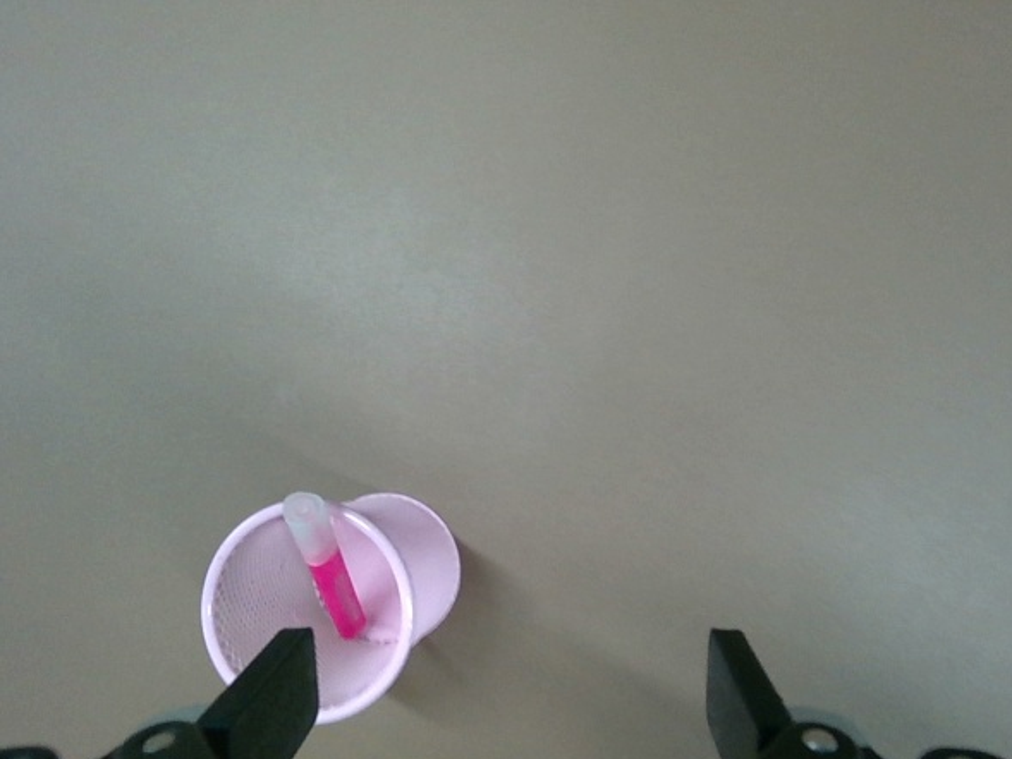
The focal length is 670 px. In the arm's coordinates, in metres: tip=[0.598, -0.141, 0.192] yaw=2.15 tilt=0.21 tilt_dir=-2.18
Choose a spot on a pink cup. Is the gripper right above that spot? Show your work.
Pink cup: at (253, 608)
Spot straight below the gripper: (566, 574)
Gap right in the image ≈ -0.134 m
Gap up in the image ≈ -0.006 m
Image right, in the arm's axes = (cos(yaw), sin(yaw)) = (cos(2.15), sin(2.15)) = (-0.547, 0.837)
Image up, in the arm's axes = (-sin(yaw), cos(yaw)) = (-0.837, -0.547)
Move = gap right * image right + gap up * image up = -0.134 * (-0.547, 0.837) + (-0.006) * (-0.837, -0.547) = (0.078, -0.109) m
Goal = tip + move = (0.598, -0.141) + (0.078, -0.109) = (0.676, -0.250) m
Distance to move = sqrt(0.078^2 + (-0.109)^2) = 0.134 m
Lined up (within 0.02 m)? 0.134 >= 0.02, so no
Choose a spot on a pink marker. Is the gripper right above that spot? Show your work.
Pink marker: at (306, 516)
Spot straight below the gripper: (566, 574)
Gap right in the image ≈ -0.091 m
Gap up in the image ≈ 0.036 m
Image right, in the arm's axes = (cos(yaw), sin(yaw)) = (cos(2.15), sin(2.15)) = (-0.547, 0.837)
Image up, in the arm's axes = (-sin(yaw), cos(yaw)) = (-0.837, -0.547)
Move = gap right * image right + gap up * image up = -0.091 * (-0.547, 0.837) + 0.036 * (-0.837, -0.547) = (0.020, -0.096) m
Goal = tip + move = (0.598, -0.141) + (0.020, -0.096) = (0.618, -0.237) m
Distance to move = sqrt(0.020^2 + (-0.096)^2) = 0.098 m
Lined up (within 0.02 m)? 0.098 >= 0.02, so no
